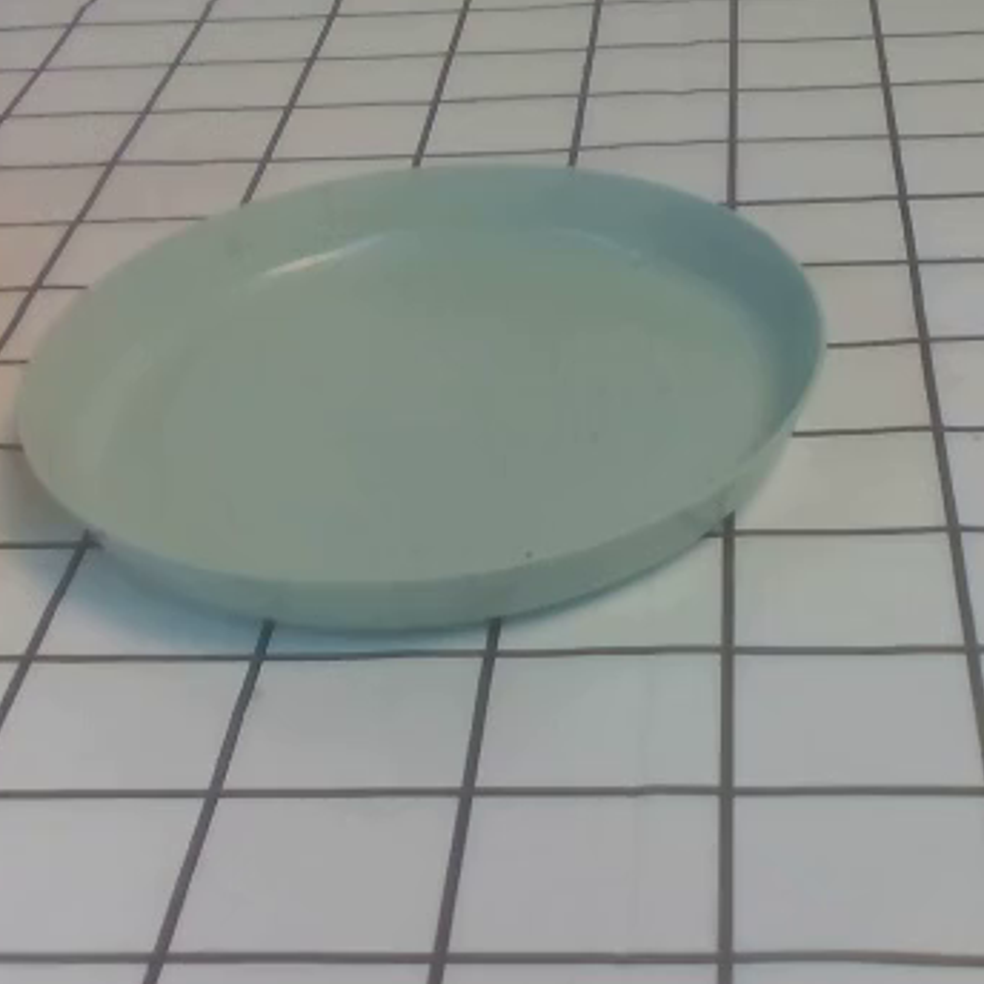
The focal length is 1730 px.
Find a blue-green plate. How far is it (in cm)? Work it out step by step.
Position in the image: (413, 396)
Edge pixels: (28, 454), (821, 341)
Apparent size = sqrt((821 - 28)^2 + (454 - 341)^2) = 801 px
Physical size: about 18.2 cm
Depth = focal length * physical size / apparent size = 1730 * 18.2 / 801 = 39.3 cm
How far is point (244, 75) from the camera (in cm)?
58.5
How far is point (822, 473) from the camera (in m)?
0.393
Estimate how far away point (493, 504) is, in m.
0.385
